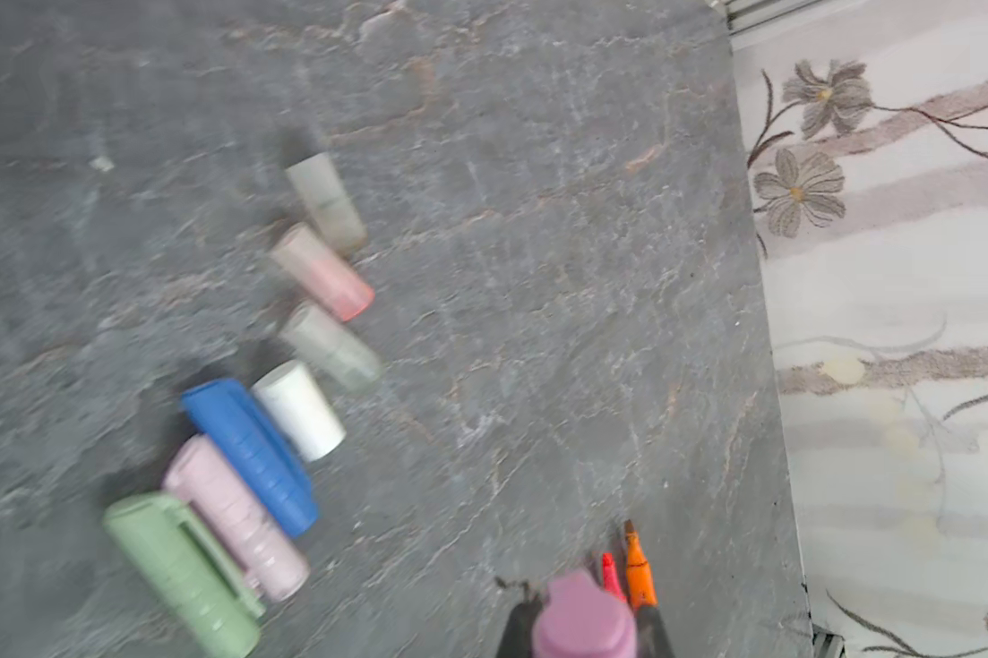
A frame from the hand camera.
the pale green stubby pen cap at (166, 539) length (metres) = 0.057
